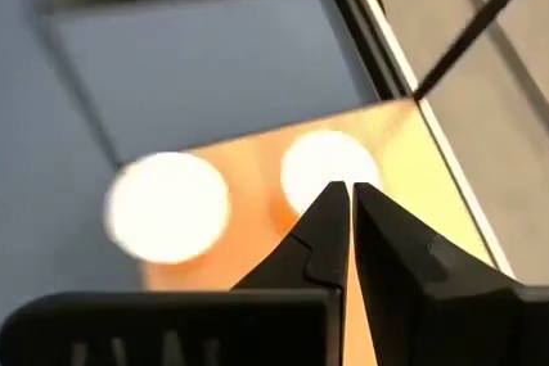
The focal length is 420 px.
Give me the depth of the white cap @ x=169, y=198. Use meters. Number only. 0.171
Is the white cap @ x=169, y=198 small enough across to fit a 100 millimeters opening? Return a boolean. True
